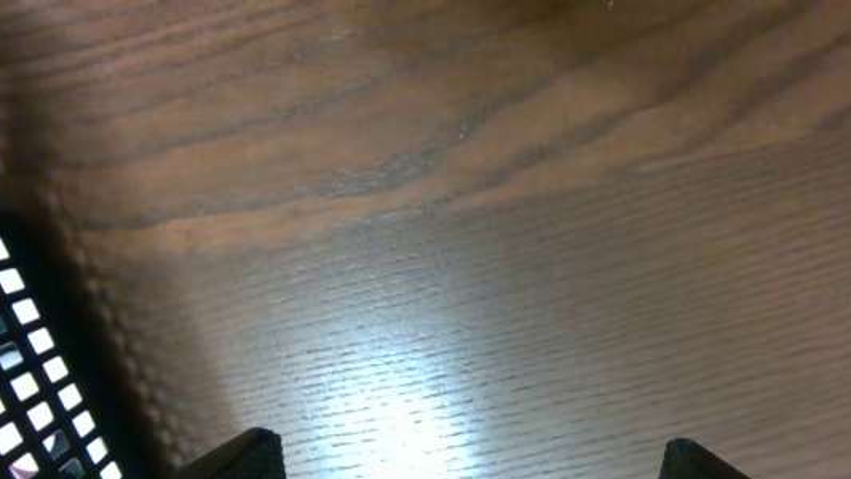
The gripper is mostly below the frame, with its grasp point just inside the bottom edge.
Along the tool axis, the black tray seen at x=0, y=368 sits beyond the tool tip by eight centimetres.
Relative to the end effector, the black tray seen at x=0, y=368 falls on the left.
